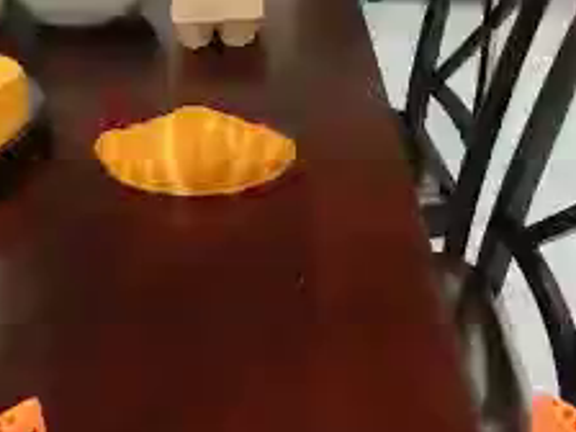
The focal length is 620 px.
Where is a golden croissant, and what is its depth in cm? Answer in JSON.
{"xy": [194, 150], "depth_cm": 42.8}
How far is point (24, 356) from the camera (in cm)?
32.8
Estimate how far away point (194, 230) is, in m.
0.41
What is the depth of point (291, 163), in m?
0.47
